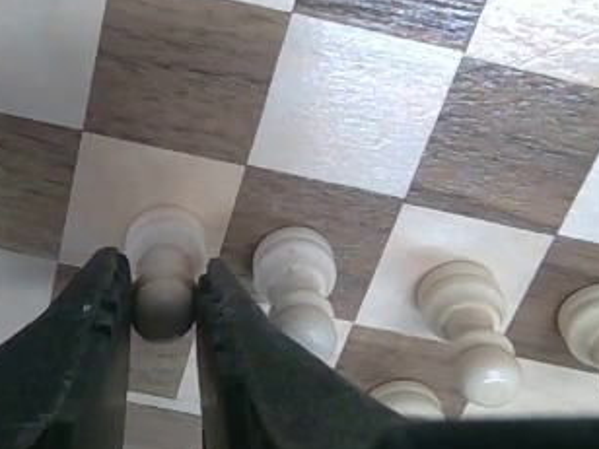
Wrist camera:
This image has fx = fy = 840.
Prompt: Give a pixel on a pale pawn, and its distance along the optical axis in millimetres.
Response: (166,238), 152 mm

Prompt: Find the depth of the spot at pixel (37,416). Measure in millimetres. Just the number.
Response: 76

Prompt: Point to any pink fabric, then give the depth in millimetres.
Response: not in the image

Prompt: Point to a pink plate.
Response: not in frame

